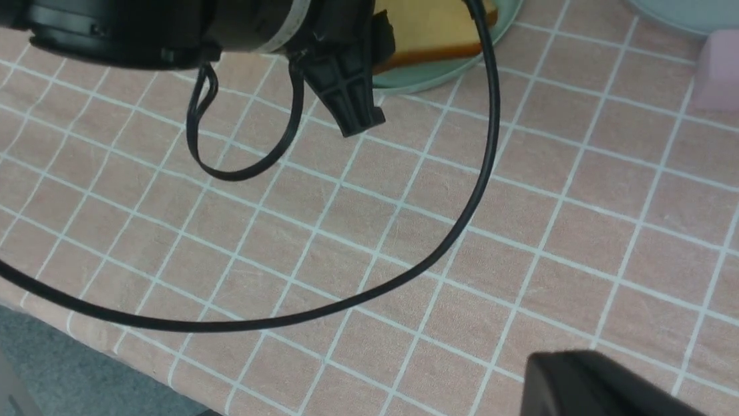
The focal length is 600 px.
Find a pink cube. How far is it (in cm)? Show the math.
Location: (716, 79)
Edges: (714, 32), (714, 109)
Size in the image = 109 − 32 = 77 px
Real size ≈ 4.6 cm
Distance from the camera = focal length × real size ÷ size in the image = 600 × 4.6 ÷ 77 = 35.8 cm
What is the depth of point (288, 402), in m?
0.394
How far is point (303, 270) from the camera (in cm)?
42.2
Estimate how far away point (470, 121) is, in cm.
42.7
